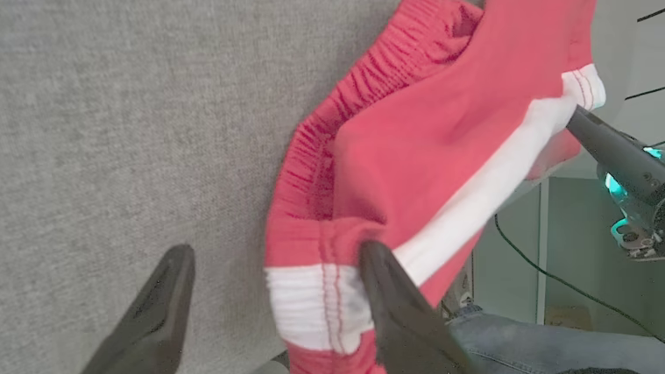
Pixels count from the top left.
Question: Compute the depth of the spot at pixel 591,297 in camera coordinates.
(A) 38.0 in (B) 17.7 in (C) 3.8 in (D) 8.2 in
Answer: A

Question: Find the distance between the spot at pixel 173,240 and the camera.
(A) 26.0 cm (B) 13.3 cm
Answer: B

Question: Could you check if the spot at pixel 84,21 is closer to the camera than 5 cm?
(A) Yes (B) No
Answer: B

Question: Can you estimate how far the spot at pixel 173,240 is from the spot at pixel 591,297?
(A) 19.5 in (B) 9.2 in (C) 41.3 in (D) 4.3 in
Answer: C

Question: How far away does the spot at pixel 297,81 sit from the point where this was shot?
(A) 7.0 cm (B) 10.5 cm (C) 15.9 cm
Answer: C

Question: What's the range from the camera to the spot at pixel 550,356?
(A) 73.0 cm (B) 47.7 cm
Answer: A

